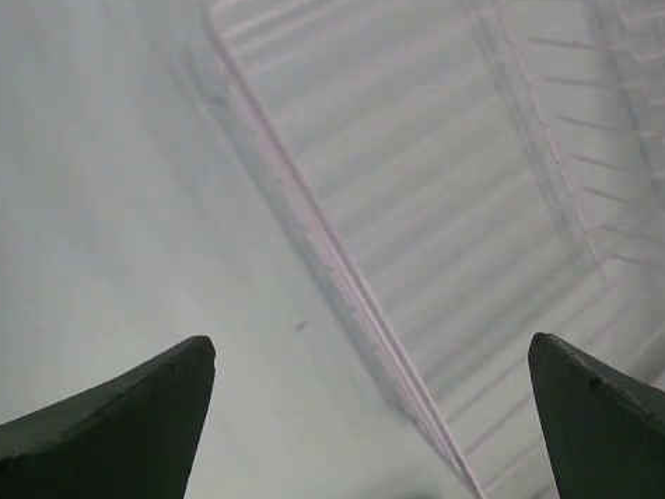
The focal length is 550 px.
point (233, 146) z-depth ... 32cm.
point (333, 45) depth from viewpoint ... 34cm.
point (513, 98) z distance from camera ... 39cm.
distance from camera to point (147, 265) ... 31cm.
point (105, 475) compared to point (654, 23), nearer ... Point (105, 475).
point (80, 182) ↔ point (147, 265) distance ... 5cm.
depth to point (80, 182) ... 29cm.
